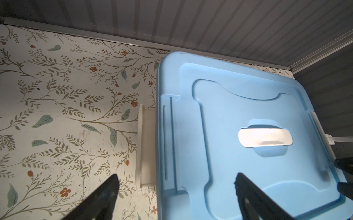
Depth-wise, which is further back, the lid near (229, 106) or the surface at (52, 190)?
The surface at (52, 190)
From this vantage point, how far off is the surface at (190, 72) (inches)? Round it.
Roughly 7 inches
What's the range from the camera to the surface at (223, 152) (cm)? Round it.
Roughly 15 centimetres
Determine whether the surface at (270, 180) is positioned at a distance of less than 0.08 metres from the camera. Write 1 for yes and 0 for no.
0
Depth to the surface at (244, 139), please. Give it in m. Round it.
Roughly 0.17 metres
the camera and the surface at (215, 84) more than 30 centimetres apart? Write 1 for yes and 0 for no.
0
